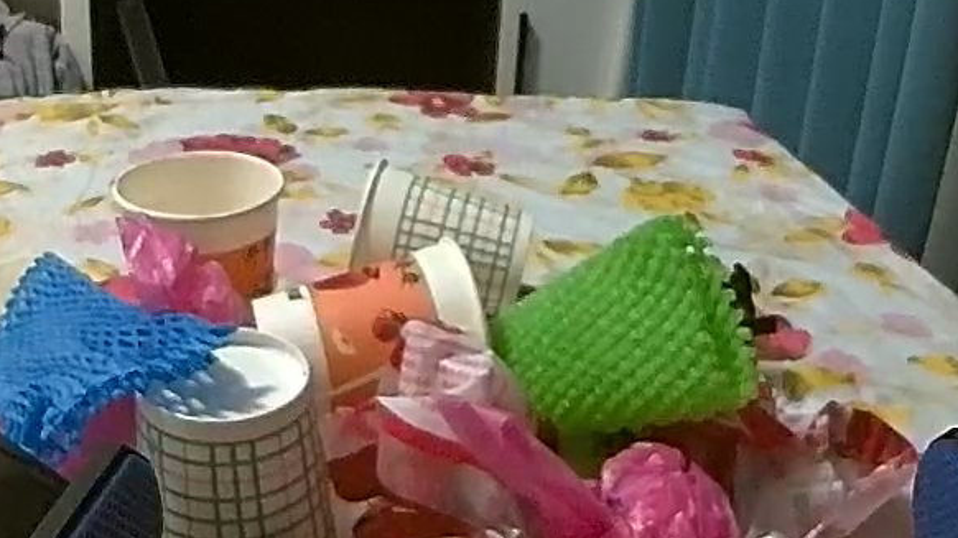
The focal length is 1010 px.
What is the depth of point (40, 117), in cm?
68.6
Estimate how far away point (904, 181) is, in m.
0.811
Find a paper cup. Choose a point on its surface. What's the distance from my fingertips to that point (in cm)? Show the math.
Where the fingertips would meet: at (539, 447), depth ≈ 13.1 cm
Paper cup: at (407, 208), depth ≈ 44.6 cm
Ahead = object depth − fingertip depth = 44.6 − 13.1 = 31.5 cm
Right of the fingertips ≈ -5.9 cm
Down from the fingertips ≈ -2.5 cm
Straight-line distance = √(ahead² + right² + down²) = √(31.5² + (-5.9)² + (-2.5)²) = 32.1 cm
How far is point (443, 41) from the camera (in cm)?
173.3
